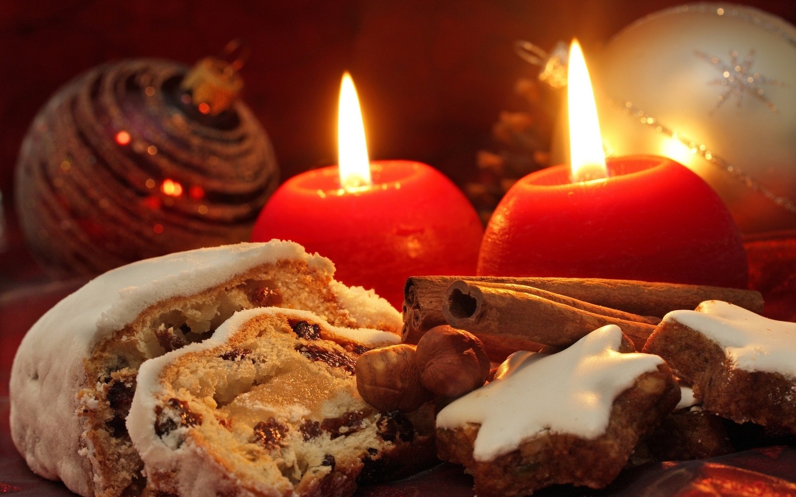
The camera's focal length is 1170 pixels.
(1) From the camera's viewpoint, is the red candle with flame at (611, 217) closer in than the brown glass ornament at (139, 169)?
A. Yes
B. No
Solution: A
(2) So which is further, point (424, 68) or the cinnamon stick at (588, 292)?
A. the cinnamon stick at (588, 292)
B. point (424, 68)
Solution: B
(3) Which one is more in the foreground, point (14, 28) or the bundle of cinnamon sticks?
A. point (14, 28)
B. the bundle of cinnamon sticks
Solution: B
